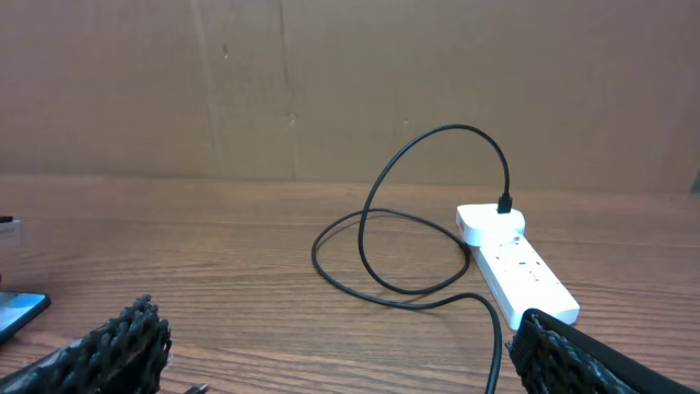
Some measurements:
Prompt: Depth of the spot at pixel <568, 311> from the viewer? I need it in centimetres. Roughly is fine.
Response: Maybe 31 cm.

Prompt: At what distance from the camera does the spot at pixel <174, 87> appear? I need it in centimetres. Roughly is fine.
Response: Around 60 cm.

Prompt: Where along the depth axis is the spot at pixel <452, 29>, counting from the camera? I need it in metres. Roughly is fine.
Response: Depth: 0.51 m.

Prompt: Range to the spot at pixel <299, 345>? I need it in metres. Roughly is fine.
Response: The spot at pixel <299, 345> sits about 0.31 m away.

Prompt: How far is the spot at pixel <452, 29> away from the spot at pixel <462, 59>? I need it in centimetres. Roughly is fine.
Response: Around 5 cm.

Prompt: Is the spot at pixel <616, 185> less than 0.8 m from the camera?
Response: Yes

